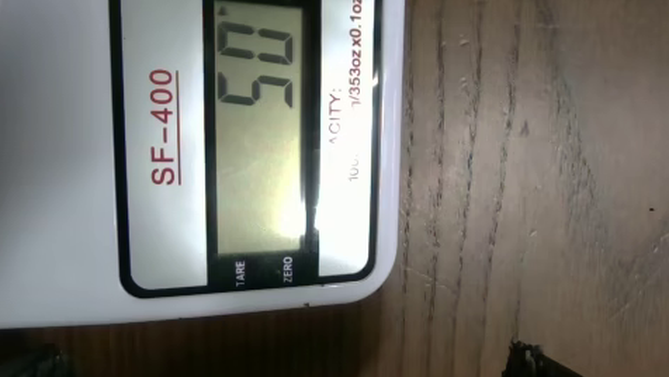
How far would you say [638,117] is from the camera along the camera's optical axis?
0.466 feet

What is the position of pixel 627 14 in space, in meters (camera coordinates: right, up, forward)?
(0.082, 0.049, 0.138)

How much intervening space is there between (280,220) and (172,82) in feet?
0.117

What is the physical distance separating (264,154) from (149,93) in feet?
0.085

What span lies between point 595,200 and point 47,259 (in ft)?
0.473

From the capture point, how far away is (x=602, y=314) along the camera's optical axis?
145 mm

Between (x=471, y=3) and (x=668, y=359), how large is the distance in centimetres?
12.8

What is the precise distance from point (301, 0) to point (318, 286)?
0.202ft

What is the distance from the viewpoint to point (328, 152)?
0.334ft

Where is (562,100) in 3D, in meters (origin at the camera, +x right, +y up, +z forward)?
(0.064, 0.024, 0.135)

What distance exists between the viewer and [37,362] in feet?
0.260

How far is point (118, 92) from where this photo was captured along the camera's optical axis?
0.085 metres

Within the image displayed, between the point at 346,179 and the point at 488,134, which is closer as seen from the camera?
the point at 346,179

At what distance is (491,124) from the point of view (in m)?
0.130

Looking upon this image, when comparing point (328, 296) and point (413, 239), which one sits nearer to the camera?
point (328, 296)

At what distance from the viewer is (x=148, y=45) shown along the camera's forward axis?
0.283 ft

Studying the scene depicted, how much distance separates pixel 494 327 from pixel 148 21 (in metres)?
0.120

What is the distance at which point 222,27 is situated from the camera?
9.2 centimetres

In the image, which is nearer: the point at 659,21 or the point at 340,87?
the point at 340,87

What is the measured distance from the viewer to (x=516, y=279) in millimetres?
136

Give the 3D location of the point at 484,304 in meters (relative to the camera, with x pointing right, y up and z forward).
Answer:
(0.043, -0.034, 0.134)
